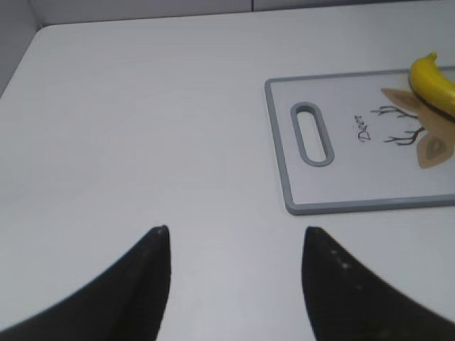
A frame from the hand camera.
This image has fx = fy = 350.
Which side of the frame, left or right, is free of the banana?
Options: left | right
left
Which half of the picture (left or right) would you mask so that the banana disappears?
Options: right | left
right
